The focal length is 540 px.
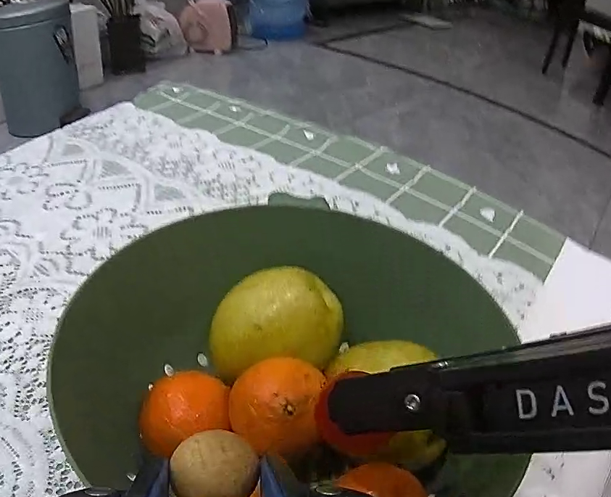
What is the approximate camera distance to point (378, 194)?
473mm

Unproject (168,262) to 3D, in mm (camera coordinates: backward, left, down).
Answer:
(-262, 67, 6)

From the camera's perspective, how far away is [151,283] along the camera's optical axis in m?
0.255

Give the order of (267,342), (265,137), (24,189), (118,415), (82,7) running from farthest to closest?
(82,7), (265,137), (24,189), (267,342), (118,415)

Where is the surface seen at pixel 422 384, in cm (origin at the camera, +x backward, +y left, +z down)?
(-13.5, -3.1, 3.4)

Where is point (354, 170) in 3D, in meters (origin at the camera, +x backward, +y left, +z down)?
(-0.505, -0.047, -0.073)

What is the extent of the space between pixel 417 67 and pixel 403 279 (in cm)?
219.5

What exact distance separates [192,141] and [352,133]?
1.142 meters

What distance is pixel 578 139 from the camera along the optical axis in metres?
1.897

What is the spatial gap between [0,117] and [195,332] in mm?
1625

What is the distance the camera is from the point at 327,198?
456mm

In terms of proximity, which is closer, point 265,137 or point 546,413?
point 546,413

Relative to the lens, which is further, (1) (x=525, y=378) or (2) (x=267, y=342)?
(2) (x=267, y=342)

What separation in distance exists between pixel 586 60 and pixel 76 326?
337.5 cm

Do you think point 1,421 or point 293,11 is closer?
point 1,421

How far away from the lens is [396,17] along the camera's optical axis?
3.139 meters

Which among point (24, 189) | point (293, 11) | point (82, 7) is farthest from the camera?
point (293, 11)

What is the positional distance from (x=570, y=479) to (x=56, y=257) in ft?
1.216

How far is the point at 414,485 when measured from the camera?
0.186 meters

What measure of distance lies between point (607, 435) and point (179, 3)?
252.6cm

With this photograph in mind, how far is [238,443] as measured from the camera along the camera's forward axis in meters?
0.148

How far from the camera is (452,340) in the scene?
258 mm

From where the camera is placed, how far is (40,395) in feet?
0.871
